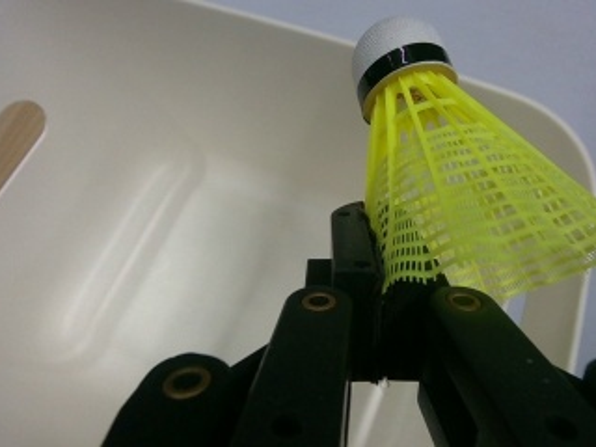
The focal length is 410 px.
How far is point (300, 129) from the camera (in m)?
0.23
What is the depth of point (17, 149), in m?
0.22
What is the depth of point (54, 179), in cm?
24.1
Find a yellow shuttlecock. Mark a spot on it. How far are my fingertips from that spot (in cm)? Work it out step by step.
Where the fingertips would meet: pixel (364, 250), depth ≈ 11.4 cm
Yellow shuttlecock: pixel (446, 230), depth ≈ 8.4 cm
Forward = object depth - fingertip depth = 8.4 - 11.4 = -3.0 cm
Right of the fingertips ≈ 1.5 cm
Down from the fingertips ≈ -0.6 cm
Straight-line distance = √(forward² + right² + down²) = √((-3.0)² + 1.5² + (-0.6)²) = 3.4 cm
